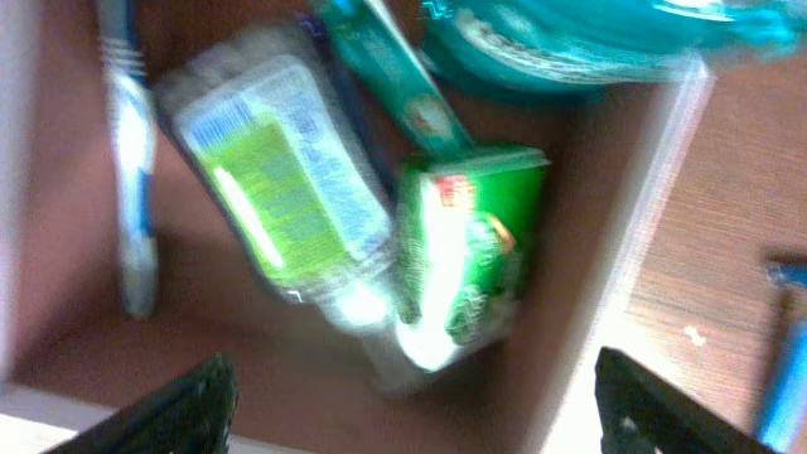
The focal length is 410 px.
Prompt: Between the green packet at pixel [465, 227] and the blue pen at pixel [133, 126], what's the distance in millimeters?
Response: 137 mm

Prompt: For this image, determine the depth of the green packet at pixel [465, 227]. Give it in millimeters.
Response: 150 mm

